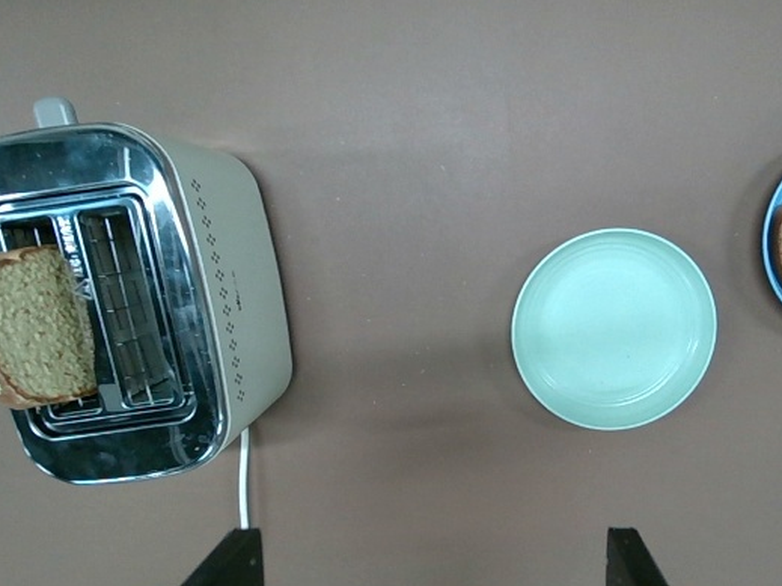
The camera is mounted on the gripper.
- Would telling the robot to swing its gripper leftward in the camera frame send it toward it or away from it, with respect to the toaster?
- Toward it.
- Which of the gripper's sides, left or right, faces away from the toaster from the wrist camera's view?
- Right.
